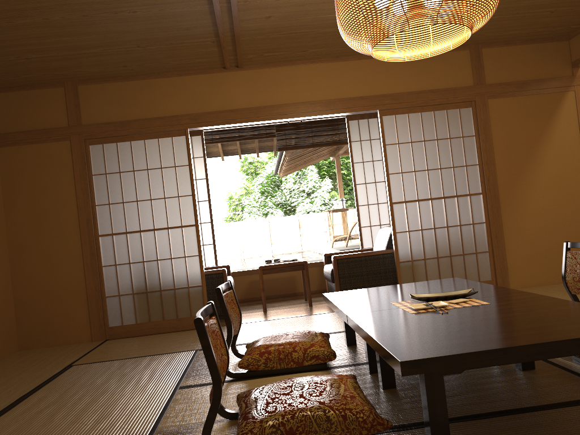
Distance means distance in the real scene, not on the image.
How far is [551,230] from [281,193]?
43.4 feet

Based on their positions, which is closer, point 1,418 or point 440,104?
point 1,418

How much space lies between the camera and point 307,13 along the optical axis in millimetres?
3907

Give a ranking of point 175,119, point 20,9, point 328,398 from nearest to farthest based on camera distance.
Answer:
1. point 328,398
2. point 20,9
3. point 175,119

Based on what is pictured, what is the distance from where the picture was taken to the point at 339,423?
1.84m

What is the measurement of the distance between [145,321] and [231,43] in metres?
4.87

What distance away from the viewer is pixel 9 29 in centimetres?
362

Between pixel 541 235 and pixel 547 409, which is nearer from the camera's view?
pixel 547 409

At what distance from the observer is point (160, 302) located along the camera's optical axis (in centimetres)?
773

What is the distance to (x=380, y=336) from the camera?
204 cm

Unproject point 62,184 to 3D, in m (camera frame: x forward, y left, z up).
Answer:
(4.80, 2.17, 0.41)

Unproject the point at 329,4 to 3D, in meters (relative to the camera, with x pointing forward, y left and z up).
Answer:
(3.80, -0.30, 1.69)

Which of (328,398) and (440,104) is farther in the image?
(440,104)

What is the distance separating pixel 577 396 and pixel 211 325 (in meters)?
1.57

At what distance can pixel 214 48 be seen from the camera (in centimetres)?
440

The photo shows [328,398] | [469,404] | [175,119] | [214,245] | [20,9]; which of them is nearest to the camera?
[328,398]

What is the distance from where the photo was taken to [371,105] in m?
4.98

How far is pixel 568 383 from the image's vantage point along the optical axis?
226 centimetres

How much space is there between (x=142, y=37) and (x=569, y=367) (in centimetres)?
371

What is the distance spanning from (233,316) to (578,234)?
382cm

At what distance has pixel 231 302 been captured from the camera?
331 centimetres

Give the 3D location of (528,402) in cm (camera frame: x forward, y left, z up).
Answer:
(210, -100, -73)

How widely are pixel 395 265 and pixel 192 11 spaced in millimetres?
3174
